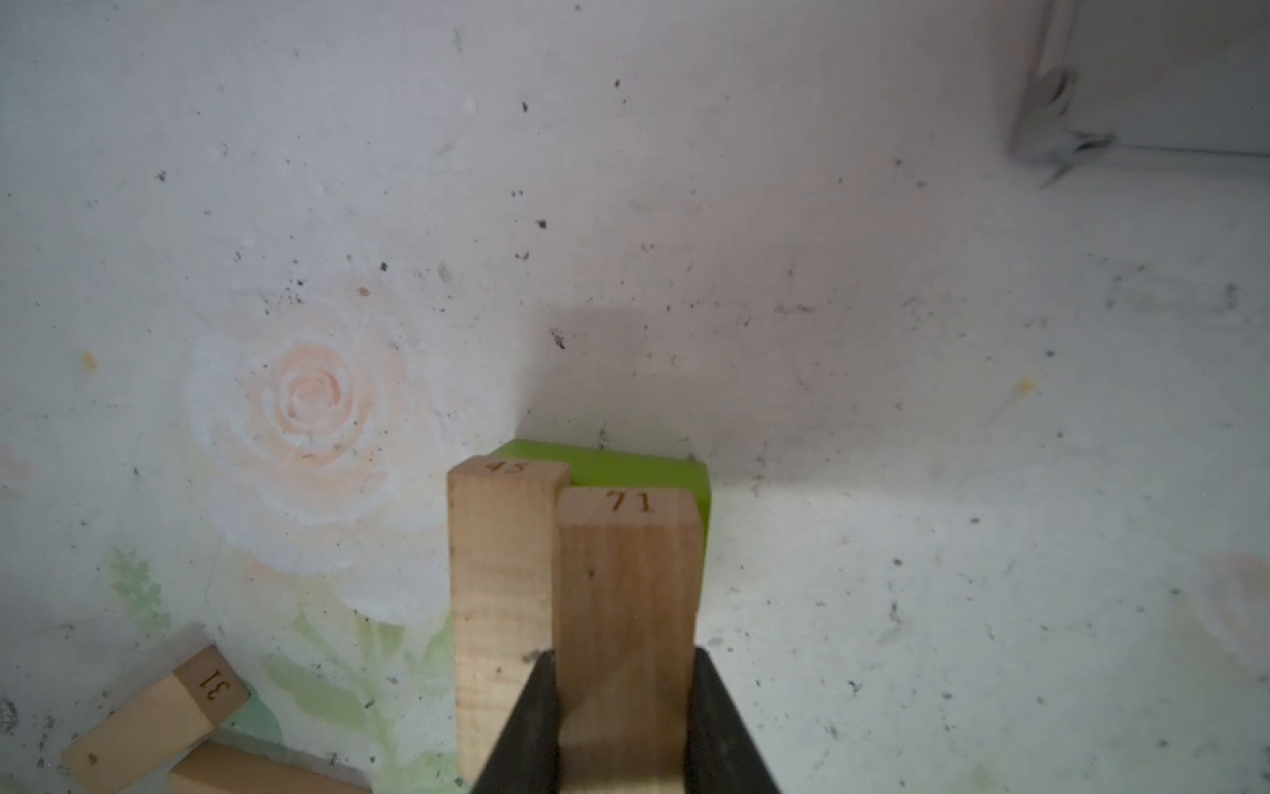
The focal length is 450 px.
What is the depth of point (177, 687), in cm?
16.0
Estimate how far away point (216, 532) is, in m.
0.16
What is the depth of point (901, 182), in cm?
11.4
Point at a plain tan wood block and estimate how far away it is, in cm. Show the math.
Pixel: (169, 718)
Endpoints: (135, 697), (174, 754)
Span in pixels = sqrt((174 - 135)**2 + (754 - 697)**2) = 69 px
Actual span ~ 2.5 cm
Distance = focal length * actual span / span in pixels = 450 * 2.5 / 69 = 16.3 cm
